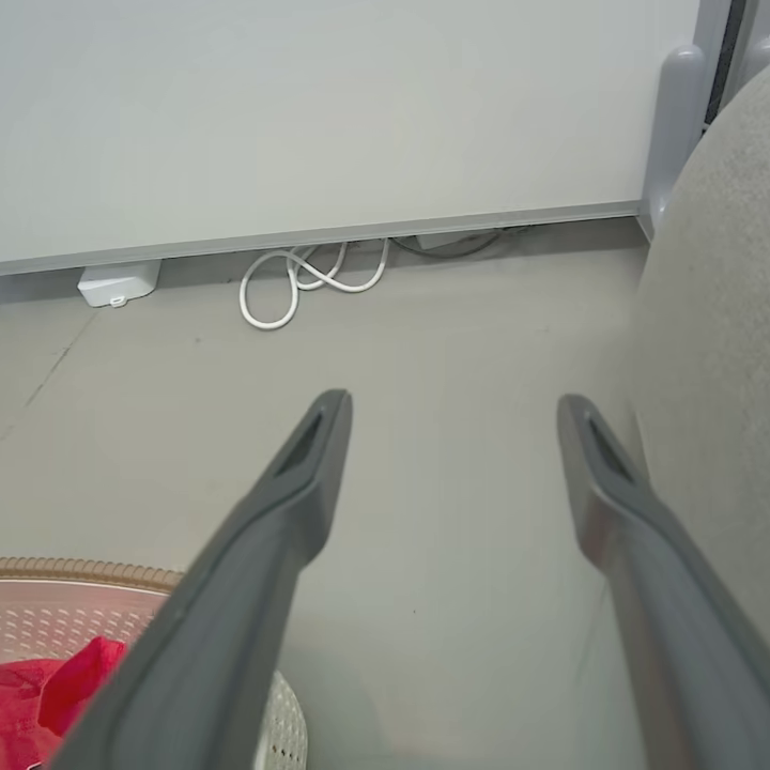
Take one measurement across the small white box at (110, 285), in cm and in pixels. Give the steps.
True size ~ 10.0 cm
Endpoints: (78, 289), (156, 281)
Size in the image = sqrt((156 - 78)**2 + (289 - 281)**2) = 78 px
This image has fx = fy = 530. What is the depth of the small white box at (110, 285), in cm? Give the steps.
Depth = focal length * true size / size in the image = 530 * 10.0 / 78 = 67.9 cm
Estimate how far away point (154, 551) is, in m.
0.47
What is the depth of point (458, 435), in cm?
51.7
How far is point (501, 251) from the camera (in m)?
0.71
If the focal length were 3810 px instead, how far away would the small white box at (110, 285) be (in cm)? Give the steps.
Depth = focal length * true size / size in the image = 3810 * 10.0 / 78 = 488.5 cm
